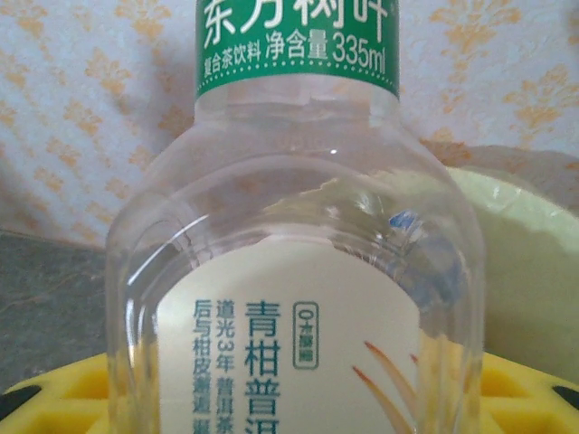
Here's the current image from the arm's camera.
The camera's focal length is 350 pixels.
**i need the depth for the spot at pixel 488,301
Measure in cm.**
34 cm

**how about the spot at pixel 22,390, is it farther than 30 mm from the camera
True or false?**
True

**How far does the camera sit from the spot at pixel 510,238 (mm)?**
296 mm

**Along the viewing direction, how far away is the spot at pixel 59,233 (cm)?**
69 cm

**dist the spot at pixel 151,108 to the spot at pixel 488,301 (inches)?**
16 in

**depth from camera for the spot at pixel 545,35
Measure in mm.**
257 mm

